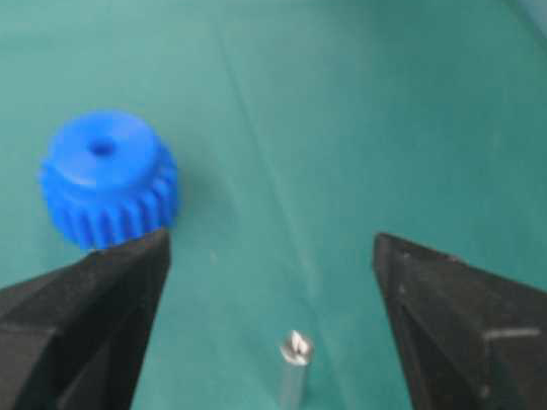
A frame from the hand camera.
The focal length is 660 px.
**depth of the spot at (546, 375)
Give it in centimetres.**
Maybe 8.3 cm.

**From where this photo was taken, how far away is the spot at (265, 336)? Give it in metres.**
I'd say 0.296 m.

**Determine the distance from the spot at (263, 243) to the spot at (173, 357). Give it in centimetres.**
Straight line: 7.5 cm.

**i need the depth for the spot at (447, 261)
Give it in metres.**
The depth is 0.127 m.

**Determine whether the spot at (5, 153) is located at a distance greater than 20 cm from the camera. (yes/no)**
yes

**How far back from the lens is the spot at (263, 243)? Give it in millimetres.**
330 mm.

